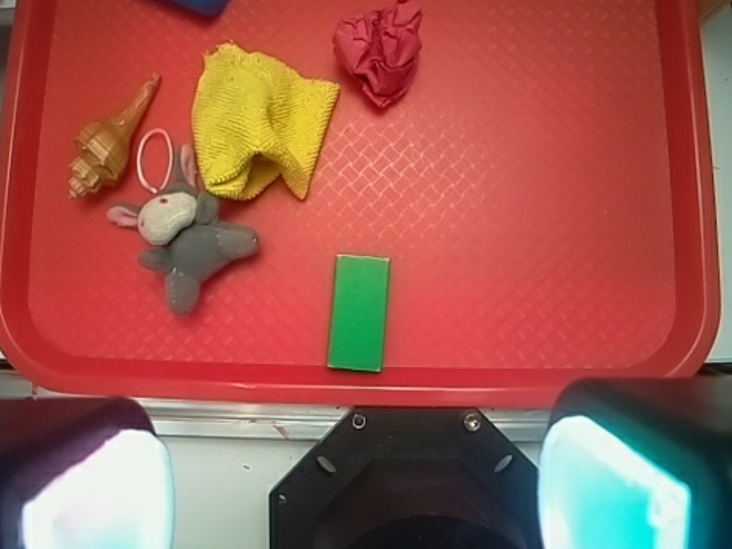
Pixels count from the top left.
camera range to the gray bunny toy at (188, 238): 26.1 cm
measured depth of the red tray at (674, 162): 29.5 cm
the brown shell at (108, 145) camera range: 27.0 cm
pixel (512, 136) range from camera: 29.6 cm
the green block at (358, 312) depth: 27.9 cm
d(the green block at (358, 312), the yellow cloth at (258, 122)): 11.3 cm
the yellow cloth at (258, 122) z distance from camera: 25.0 cm
